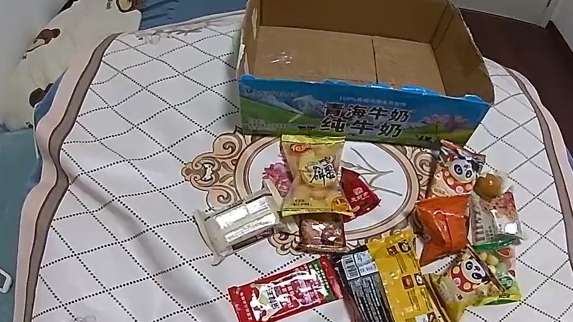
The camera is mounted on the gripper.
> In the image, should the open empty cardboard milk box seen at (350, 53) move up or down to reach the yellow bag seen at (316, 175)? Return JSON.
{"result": "down"}
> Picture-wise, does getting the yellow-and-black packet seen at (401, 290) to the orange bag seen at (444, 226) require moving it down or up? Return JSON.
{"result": "up"}
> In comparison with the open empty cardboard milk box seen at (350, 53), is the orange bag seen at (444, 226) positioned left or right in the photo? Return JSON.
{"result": "right"}
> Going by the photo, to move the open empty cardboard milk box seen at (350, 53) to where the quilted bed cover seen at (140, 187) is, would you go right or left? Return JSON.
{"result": "left"}
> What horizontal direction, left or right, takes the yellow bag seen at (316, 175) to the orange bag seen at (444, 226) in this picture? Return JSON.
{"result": "right"}
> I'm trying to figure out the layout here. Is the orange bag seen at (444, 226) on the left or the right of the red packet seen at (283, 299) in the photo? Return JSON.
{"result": "right"}
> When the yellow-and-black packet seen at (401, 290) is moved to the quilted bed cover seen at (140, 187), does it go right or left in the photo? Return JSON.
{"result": "left"}
